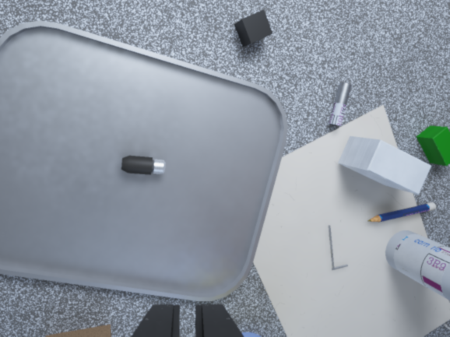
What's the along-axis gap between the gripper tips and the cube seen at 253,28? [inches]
Around 11.8in forward.
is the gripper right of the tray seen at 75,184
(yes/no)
Yes.
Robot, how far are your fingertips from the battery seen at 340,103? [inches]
Something like 14.3in.
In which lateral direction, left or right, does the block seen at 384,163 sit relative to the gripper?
Right, that's it.
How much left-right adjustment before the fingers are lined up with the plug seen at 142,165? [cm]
4.8cm to the left, approximately.
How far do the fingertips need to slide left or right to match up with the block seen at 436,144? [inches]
Probably 11.9in to the right.
